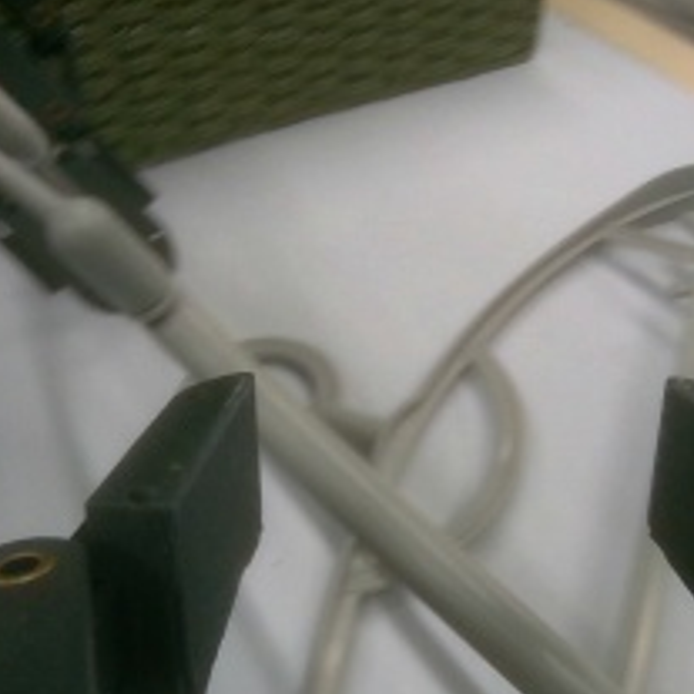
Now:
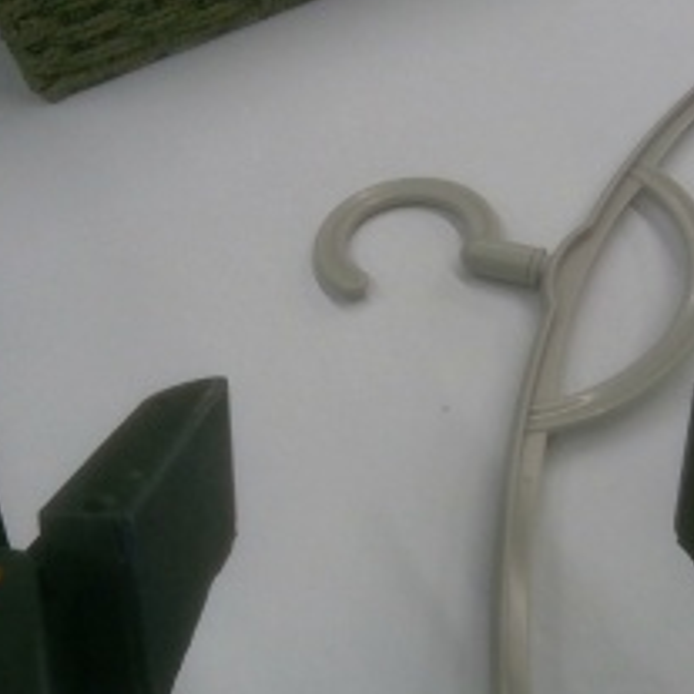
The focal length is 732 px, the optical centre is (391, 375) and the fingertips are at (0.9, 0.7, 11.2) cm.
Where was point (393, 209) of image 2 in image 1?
[257, 365]
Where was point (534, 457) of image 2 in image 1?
[347, 616]
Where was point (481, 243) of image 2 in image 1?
[325, 405]
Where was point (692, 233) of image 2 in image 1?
[507, 404]
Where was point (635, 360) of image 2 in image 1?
[449, 519]
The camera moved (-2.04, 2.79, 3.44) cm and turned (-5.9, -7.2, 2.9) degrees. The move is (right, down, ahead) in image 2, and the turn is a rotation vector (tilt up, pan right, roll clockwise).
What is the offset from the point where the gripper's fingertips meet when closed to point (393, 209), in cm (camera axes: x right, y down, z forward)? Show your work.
Match in image 1: (257, 365)
Lens distortion: small
With the camera's turn undone = (257, 365) rotated by (5.9, 7.2, -2.9) degrees = (348, 294)
Parallax in y = 294 − 209 = 85 px
Pixels from centre = 294 − 375 = -81 px
Depth = (focal length × move down − pixels from centre × move ahead) / parallax = (732 × 2.79 − (-81) × 3.44) / 85 = (2042.28 − (-278.64)) / 85 = 2320.92 / 85 = 27.3 cm
Right of the camera = (x − centre x) × depth / focal length = (393 − 391) × 27.3 / 732 = 0.1 cm
Down from the camera = (y − centre y) × depth / focal length = (209 − 375) × 27.3 / 732 = -6.2 cm
Offset = (right, down, depth) − fingertips = (0.1, -6.2, 27.3) − (0.9, 0.7, 11.2) = (-0.8, -6.9, 16.1) cm
If I closed now, would that point be between the fingertips? no
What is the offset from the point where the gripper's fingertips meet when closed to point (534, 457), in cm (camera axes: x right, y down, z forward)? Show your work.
Match in image 1: (347, 616)
Lens distortion: small
With the camera's turn undone = (347, 616) rotated by (5.9, 7.2, -2.9) degrees = (449, 535)
Parallax in x = 449 − 534 = -85 px
Pixels from centre = 449 − 391 = 58 px
Depth = (focal length × move right − pixels from centre × move ahead) / parallax = (732 × (-2.04) − 58 × 3.44) / (-85) = (-1493.28 − 199.52) / (-85) = -1692.8 / (-85) = 19.9 cm
Right of the camera = (x − centre x) × depth / focal length = (534 − 391) × 19.9 / 732 = 3.9 cm
Down from the camera = (y − centre y) × depth / focal length = (457 − 375) × 19.9 / 732 = 2.2 cm
Offset = (right, down, depth) − fingertips = (3.9, 2.2, 19.9) − (0.9, 0.7, 11.2) = (3.0, 1.5, 8.7) cm
If I closed now, would that point be between the fingertips? no
